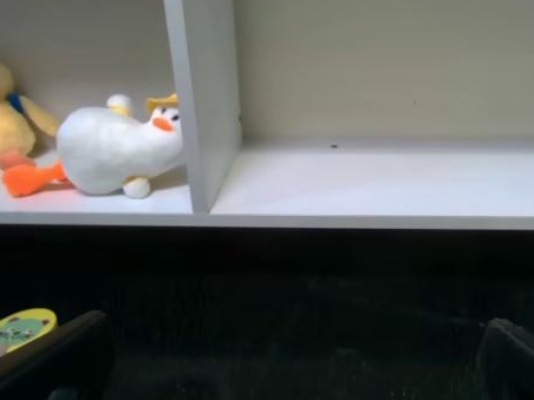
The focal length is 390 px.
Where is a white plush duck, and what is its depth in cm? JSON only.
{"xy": [116, 151], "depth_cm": 32.8}
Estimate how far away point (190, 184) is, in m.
0.31
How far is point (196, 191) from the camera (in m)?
0.31
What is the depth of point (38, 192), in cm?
35.3
